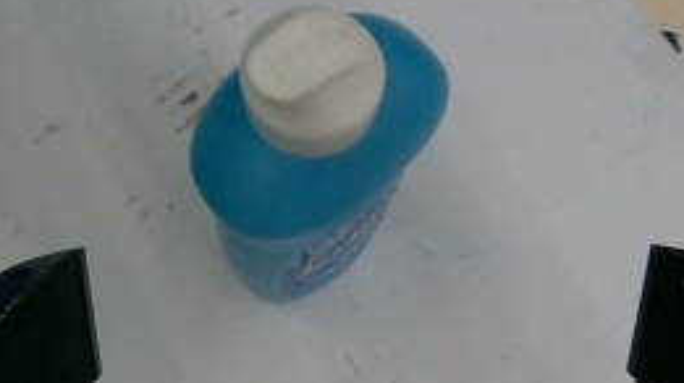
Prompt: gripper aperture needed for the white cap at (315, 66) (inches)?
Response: 1.2in

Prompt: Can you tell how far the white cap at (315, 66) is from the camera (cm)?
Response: 11.7cm

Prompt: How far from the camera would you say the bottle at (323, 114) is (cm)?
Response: 12.2cm

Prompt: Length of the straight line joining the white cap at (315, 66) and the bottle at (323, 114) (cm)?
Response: 1.0cm

